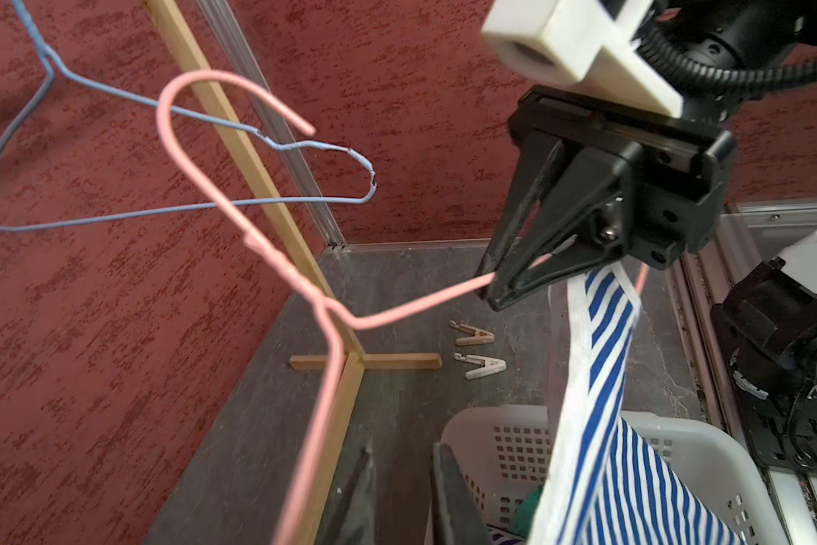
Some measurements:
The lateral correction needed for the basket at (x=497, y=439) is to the right.
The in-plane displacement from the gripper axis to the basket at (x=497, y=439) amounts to 4in right and 10in down.
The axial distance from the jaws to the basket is 8in.
